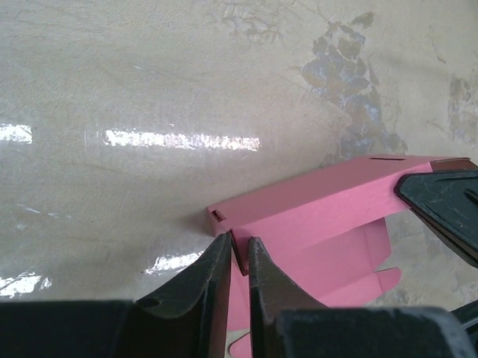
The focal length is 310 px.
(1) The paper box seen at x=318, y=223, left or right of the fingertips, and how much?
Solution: Compared with the fingertips, the paper box seen at x=318, y=223 sits off to the side by 4.2 centimetres to the right.
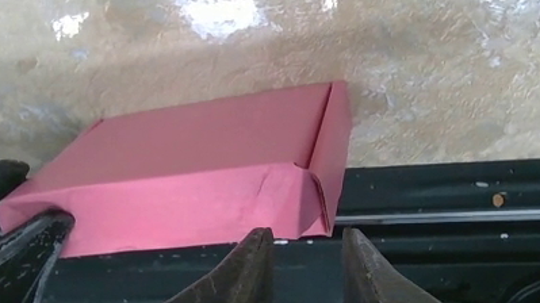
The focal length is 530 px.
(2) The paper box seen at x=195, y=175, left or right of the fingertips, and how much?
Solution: Compared with the fingertips, the paper box seen at x=195, y=175 sits off to the side by 3.7 centimetres to the left.
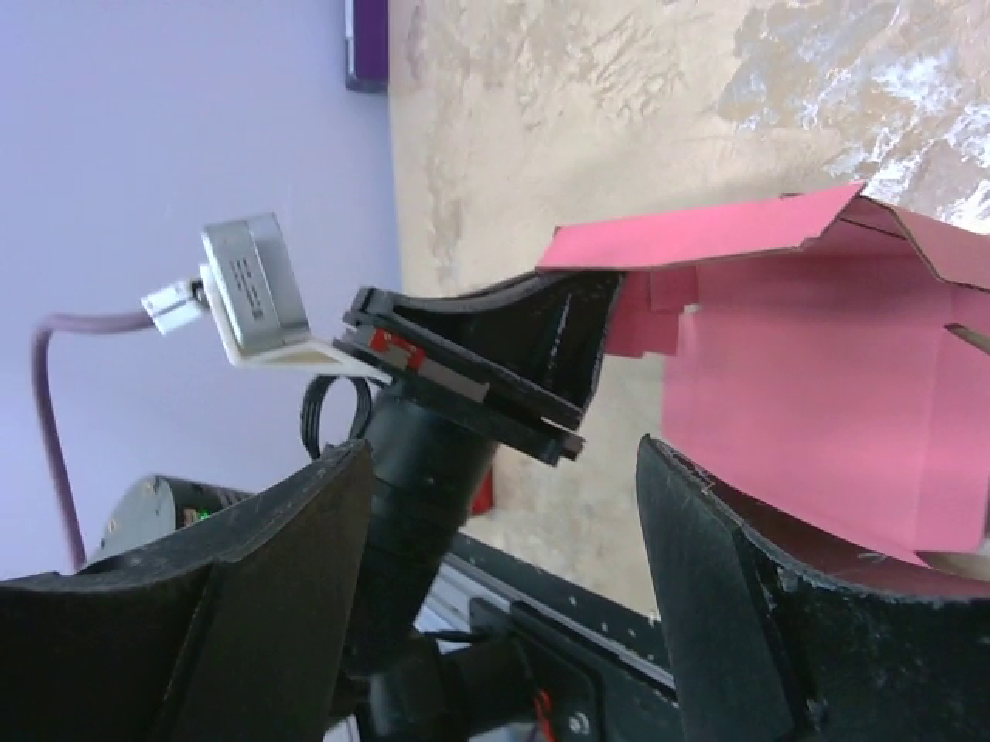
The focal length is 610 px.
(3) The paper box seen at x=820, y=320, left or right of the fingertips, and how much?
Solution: Compared with the fingertips, the paper box seen at x=820, y=320 sits off to the side by 12.9 centimetres to the right.
